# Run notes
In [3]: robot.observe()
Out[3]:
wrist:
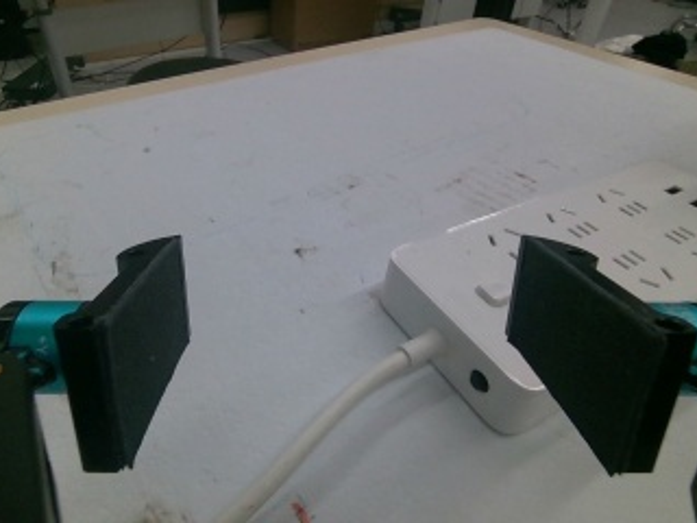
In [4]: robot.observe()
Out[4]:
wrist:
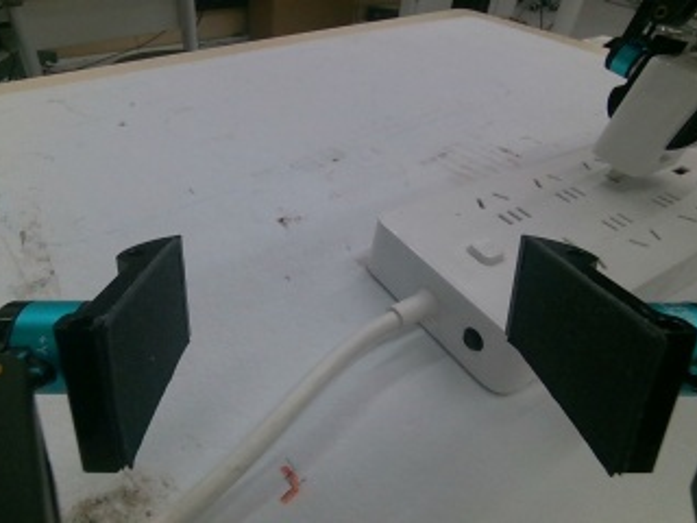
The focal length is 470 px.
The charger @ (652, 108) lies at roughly 23 centimetres from the camera.
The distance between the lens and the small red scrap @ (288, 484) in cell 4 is 15 centimetres.
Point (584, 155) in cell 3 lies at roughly 38 centimetres from the camera.
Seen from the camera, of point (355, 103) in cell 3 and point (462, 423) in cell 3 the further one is point (355, 103) in cell 3.
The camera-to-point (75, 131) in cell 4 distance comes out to 30 centimetres.
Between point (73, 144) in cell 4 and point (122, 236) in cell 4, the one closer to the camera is point (122, 236) in cell 4.
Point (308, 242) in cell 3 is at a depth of 27 centimetres.
